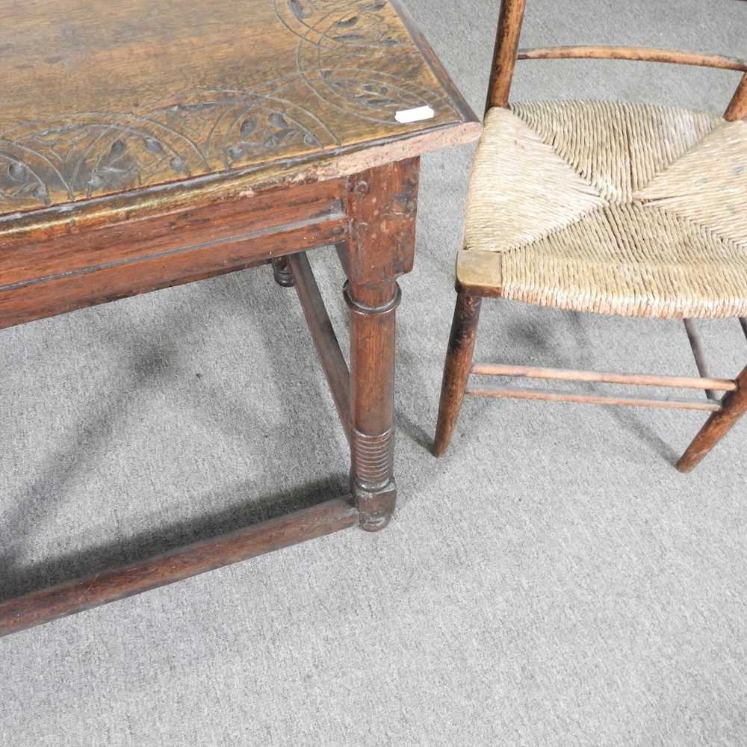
Input: Tell me the width of the turned chair leg at column 457, row 368 in the real world. (in m)
Output: ~0.04 m
Input: How far from the camera would you say the turned chair leg at column 457, row 368 is (m)?
Output: ~1.93 m
